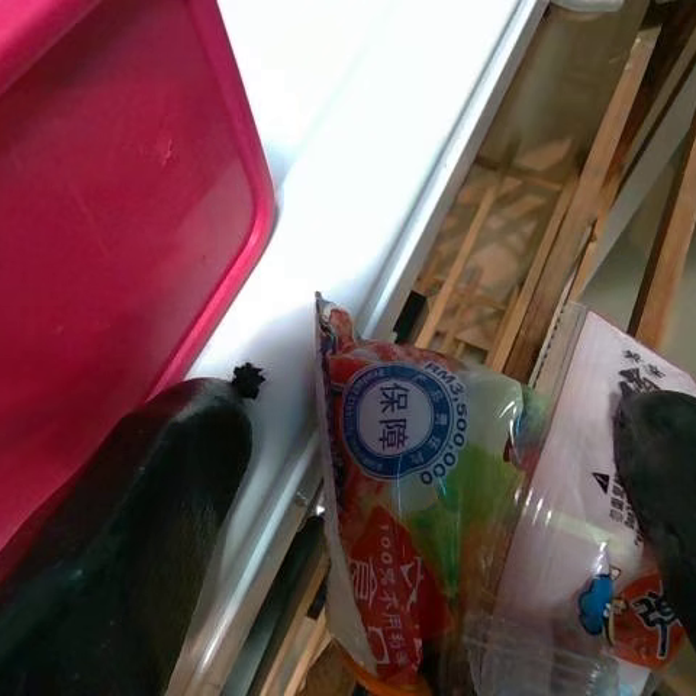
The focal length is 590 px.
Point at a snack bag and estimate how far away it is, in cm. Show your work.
Location: (432, 435)
Edge pixels: (327, 495), (521, 492)
Apparent size = √((521 − 327)² + (495 − 492)²) = 194 px
Actual size ≈ 3.2 cm
Depth = focal length × actual size / apparent size = 590 × 3.2 / 194 = 9.7 cm
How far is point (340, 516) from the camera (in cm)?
9.8
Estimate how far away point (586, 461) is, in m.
0.099
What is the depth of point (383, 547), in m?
0.095
